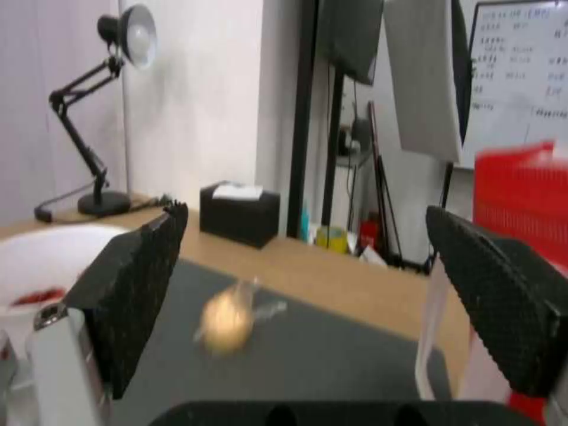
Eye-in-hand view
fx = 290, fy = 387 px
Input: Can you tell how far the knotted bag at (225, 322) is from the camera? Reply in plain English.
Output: Depth: 0.45 m.
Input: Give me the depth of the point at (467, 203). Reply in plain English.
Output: I'd estimate 2.73 m.
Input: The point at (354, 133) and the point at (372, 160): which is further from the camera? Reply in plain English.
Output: The point at (372, 160), I'd say.
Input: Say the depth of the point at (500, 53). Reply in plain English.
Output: 2.31 m, roughly.
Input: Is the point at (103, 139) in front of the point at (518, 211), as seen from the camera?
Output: no
